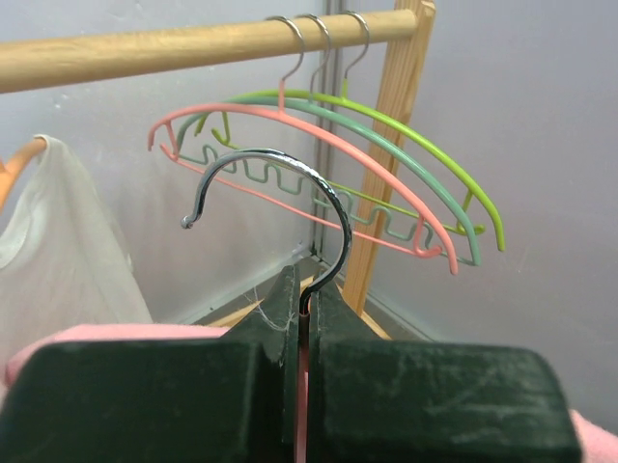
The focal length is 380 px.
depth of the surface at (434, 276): 74.8 centimetres
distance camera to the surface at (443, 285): 74.0 centimetres
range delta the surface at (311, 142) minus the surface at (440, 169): 16.1 centimetres
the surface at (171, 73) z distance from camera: 53.0 centimetres
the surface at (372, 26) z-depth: 35.8 centimetres
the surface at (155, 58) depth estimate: 26.5 centimetres
